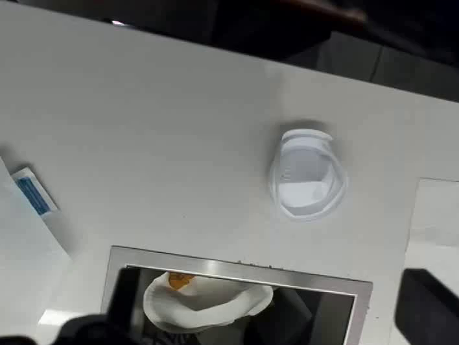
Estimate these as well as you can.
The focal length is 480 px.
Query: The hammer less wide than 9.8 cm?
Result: There isn't a hammer in this view.
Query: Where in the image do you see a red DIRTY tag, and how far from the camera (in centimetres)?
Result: This image doesn't seem to have a red DIRTY tag in it.
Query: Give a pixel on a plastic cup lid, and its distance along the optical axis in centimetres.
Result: column 308, row 175, 47.8 cm
